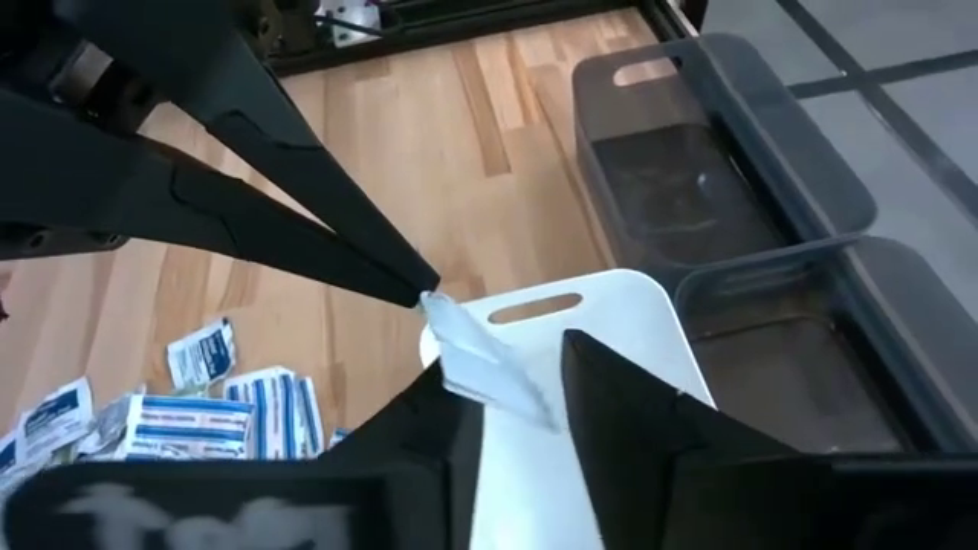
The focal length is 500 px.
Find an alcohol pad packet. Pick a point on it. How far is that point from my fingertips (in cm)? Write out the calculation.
Where the fingertips would meet: at (532, 358), depth: about 10.9 cm
Alcohol pad packet: at (202, 352), depth: about 37.2 cm
Ahead = object depth - fingertip depth = 37.2 - 10.9 = 26.3 cm
Right of the fingertips: about -22.3 cm
Down from the fingertips: about 4.1 cm
Distance = sqrt(ahead^2 + right^2 + down^2) = sqrt(26.3^2 + (-22.3)^2 + 4.1^2) = 34.7 cm
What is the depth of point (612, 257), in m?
0.385
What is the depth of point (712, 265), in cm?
27.5
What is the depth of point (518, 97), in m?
0.488
